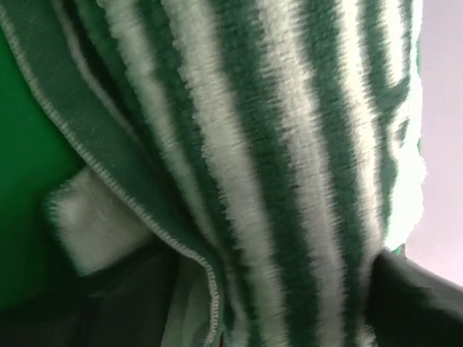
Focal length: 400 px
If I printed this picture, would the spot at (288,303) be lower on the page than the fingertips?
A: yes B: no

A

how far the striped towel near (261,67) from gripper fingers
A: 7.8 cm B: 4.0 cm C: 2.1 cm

A

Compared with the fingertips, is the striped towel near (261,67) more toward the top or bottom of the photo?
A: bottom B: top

B

